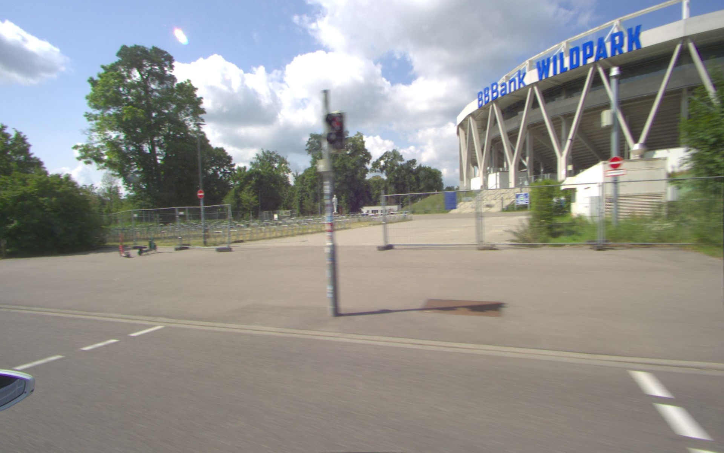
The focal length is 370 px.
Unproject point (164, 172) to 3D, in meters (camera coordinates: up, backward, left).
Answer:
(7.96, -50.64, 27.06)

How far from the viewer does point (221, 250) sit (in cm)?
1621

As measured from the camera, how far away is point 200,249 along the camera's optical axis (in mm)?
17876

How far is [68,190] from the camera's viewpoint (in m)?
18.4

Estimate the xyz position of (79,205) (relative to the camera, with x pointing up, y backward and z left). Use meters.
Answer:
(1.32, -18.25, 13.96)

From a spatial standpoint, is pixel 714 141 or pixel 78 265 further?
pixel 78 265

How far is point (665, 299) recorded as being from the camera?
6.09 m

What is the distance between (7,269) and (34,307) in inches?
327

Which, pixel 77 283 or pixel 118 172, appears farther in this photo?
pixel 118 172

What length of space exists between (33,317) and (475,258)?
1053 centimetres

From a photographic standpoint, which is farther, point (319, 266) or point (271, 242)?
point (271, 242)

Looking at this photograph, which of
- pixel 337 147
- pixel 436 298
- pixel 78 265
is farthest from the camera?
pixel 78 265

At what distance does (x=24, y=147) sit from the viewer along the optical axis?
20726 millimetres

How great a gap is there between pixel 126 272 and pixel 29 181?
13.3m

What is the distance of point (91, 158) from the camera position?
1792 inches

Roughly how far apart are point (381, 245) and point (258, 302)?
9190mm

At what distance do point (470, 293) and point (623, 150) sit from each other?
78.8 m

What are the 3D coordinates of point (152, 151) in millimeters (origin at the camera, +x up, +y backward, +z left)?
(9511, -44743, 25320)

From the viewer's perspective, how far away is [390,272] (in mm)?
9695

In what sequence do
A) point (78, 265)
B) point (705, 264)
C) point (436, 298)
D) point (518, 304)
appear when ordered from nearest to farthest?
point (518, 304), point (436, 298), point (705, 264), point (78, 265)

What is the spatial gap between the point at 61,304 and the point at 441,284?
8043 millimetres

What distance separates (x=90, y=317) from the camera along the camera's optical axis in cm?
672

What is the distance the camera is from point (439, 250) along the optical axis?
13.5 m
